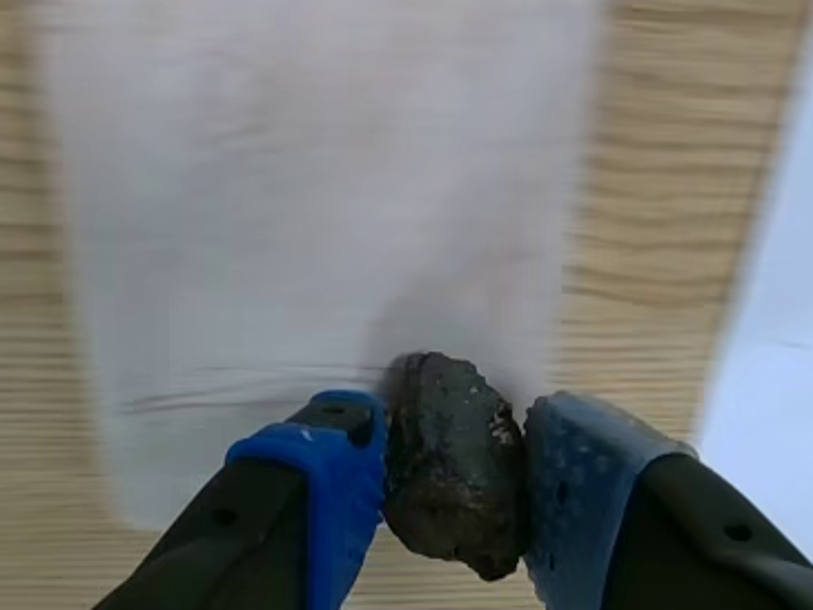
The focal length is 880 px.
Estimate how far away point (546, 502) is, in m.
0.128
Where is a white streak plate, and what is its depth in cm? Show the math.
Pixel: (304, 159)
Endpoints: (59, 198), (573, 198)
Size in the image = 573 - 59 = 514 px
Actual size ≈ 6.6 cm
Depth = focal length * actual size / size in the image = 880 * 6.6 / 514 = 11.3 cm
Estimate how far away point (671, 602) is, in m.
0.100
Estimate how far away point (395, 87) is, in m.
0.101
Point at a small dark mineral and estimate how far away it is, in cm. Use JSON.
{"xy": [451, 453], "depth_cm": 12.9}
